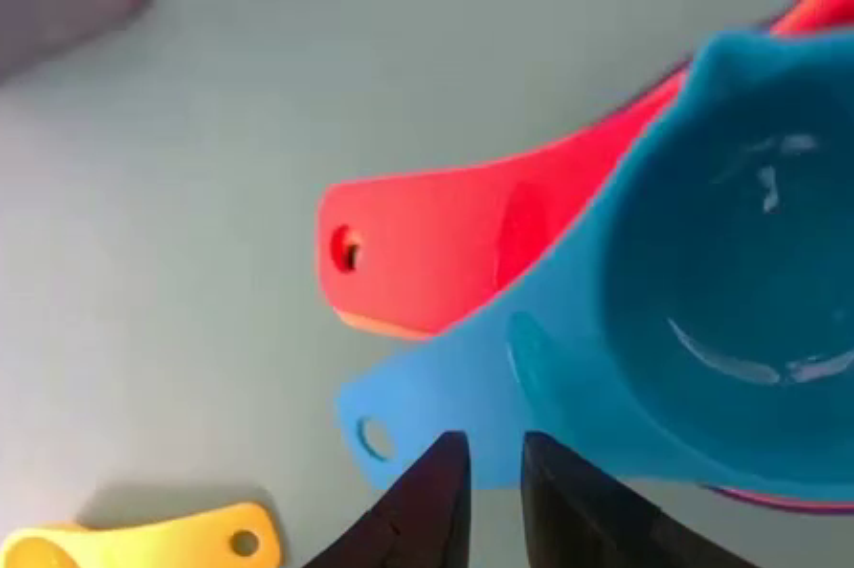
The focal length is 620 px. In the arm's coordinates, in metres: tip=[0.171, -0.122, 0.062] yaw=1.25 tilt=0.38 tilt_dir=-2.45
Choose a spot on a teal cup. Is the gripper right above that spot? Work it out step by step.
Teal cup: pixel (797, 305)
Spot straight below the gripper: (554, 381)
Gap right in the picture ≈ 0.052 m
Gap up in the picture ≈ 0.026 m
Picture right, in the arm's axes = (cos(yaw), sin(yaw)) = (cos(1.25), sin(1.25)) = (0.315, 0.949)
Picture up, in the arm's axes = (-sin(yaw), cos(yaw)) = (-0.949, 0.315)
Move = gap right × picture right + gap up × picture up = 0.052 × (0.315, 0.949) + 0.026 × (-0.949, 0.315) = (-0.008, 0.058) m
Target = tip + move = (0.171, -0.122) + (-0.008, 0.058) = (0.163, -0.064) m
Distance to move = √((-0.008)² + 0.058²) = 0.059 m
Lined up (within 0.02 m)? 0.059 ≥ 0.02, so no
